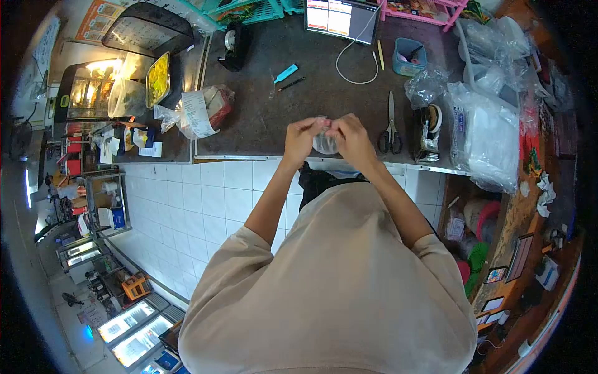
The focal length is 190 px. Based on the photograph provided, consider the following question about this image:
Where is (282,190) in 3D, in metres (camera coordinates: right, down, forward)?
(-0.027, 0.010, 0.389)

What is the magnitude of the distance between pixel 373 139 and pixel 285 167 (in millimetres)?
312

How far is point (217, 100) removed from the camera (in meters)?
0.59

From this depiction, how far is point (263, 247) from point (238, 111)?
19.41 inches

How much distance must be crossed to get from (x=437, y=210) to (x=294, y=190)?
3.721 ft

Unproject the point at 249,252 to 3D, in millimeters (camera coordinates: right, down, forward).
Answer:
(-89, 129, 347)

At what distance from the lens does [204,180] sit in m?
1.66

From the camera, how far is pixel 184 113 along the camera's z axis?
21.26 inches

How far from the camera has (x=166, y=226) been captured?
1.91 meters

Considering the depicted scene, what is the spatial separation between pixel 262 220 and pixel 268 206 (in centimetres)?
3.0

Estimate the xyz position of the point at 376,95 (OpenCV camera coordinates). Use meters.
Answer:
(0.252, -0.277, 0.515)

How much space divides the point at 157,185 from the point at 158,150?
1448mm

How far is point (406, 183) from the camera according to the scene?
1.23 metres

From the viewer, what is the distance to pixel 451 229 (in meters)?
0.99

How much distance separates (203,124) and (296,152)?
393 millimetres

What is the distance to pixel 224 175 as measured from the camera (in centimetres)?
157.6

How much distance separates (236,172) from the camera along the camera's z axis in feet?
5.09

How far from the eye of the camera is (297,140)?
379 mm
